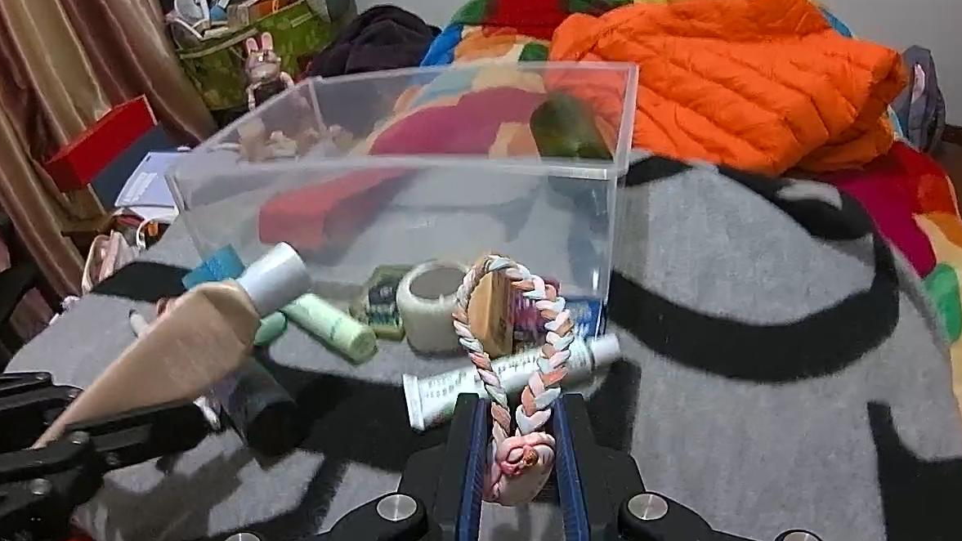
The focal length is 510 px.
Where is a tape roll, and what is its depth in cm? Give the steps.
Position in the image: (425, 295)
Opposite edges: (424, 352), (434, 261)
Span in pixels = sqrt((434 - 424)**2 + (352 - 261)**2) = 92 px
True span ~ 4.2 cm
Depth = focal length * true span / span in pixels = 510 * 4.2 / 92 = 23.3 cm
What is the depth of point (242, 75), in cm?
159.3
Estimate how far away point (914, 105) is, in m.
1.165
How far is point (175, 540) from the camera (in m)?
0.144
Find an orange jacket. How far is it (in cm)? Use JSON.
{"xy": [757, 85], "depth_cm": 46.2}
